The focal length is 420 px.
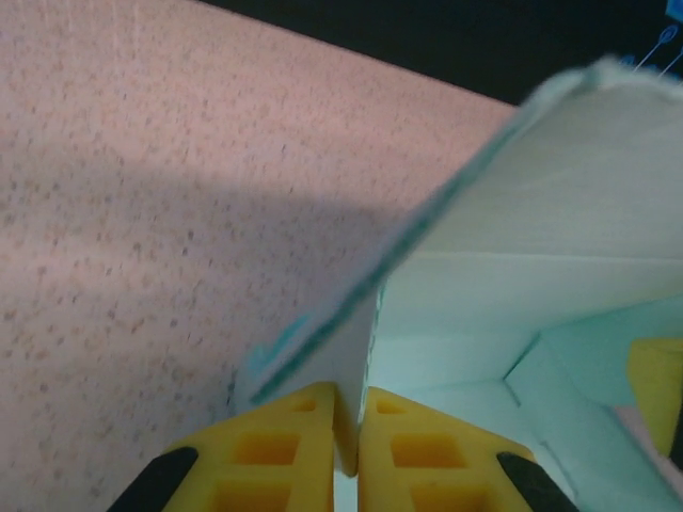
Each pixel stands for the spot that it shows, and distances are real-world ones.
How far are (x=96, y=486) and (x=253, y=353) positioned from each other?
0.245 feet

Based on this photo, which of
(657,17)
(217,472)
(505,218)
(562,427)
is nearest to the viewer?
(217,472)

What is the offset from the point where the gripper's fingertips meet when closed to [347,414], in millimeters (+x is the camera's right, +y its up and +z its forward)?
(0, 3, -13)

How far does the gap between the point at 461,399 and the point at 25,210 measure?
0.763 ft

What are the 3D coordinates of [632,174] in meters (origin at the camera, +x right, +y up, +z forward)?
(0.062, 0.017, 0.087)

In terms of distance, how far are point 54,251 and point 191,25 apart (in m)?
0.245

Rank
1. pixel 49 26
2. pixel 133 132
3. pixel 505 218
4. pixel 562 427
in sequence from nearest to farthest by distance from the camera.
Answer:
pixel 505 218 → pixel 562 427 → pixel 133 132 → pixel 49 26

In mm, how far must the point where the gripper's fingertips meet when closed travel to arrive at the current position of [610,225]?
81

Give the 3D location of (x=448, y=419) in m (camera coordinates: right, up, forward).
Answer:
(0.019, -0.029, 0.073)

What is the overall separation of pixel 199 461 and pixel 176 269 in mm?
156

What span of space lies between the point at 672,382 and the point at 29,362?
0.728ft

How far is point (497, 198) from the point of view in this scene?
87 mm

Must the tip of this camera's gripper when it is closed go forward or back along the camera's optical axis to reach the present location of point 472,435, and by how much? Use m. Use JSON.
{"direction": "back", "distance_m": 0.025}

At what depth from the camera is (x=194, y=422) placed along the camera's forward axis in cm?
16.5

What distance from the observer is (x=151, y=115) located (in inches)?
10.25

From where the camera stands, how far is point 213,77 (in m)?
0.309

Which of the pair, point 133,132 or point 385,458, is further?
point 133,132

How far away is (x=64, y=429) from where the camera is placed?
148 millimetres

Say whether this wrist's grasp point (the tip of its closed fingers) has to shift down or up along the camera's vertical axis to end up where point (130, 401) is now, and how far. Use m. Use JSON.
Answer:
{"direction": "down", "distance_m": 0.023}

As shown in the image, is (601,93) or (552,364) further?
(552,364)

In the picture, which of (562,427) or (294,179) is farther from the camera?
(294,179)

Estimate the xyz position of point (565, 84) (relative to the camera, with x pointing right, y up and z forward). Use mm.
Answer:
(34, 26, 63)

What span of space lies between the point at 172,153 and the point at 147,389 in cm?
14.3

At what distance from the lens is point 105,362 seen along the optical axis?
0.166 m

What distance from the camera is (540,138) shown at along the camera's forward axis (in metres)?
0.072

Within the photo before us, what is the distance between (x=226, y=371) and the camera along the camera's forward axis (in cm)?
18.2

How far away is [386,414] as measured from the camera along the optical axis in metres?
0.076
